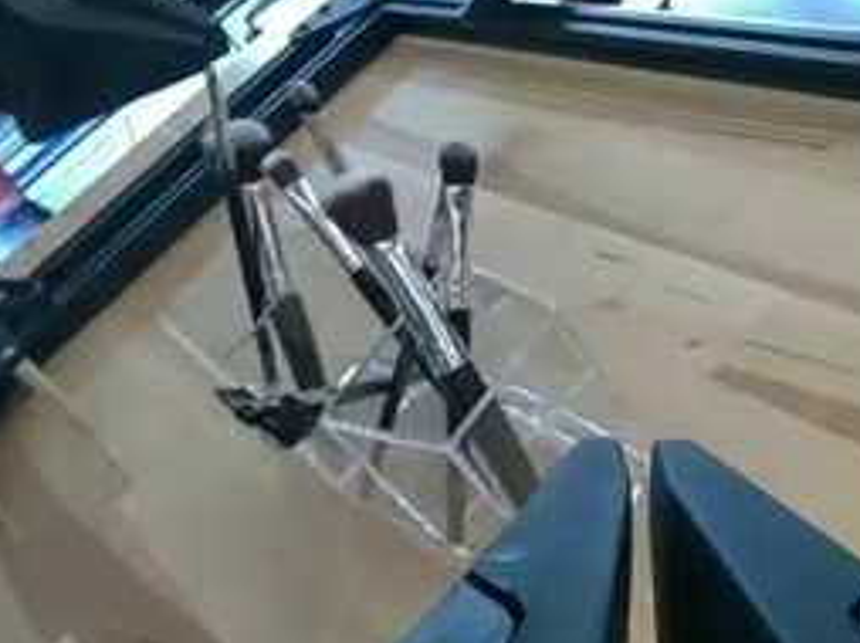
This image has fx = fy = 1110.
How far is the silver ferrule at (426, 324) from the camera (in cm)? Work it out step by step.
Actual size ≈ 4.3 cm
Edges: (383, 245), (451, 370)
Size in the image = sqrt((451 - 383)^2 + (370 - 245)^2) = 142 px
Depth = focal length * actual size / size in the image = 1110 * 4.3 / 142 = 33.6 cm
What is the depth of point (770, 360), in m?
0.369
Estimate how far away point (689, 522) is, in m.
0.087
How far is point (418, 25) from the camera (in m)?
0.691
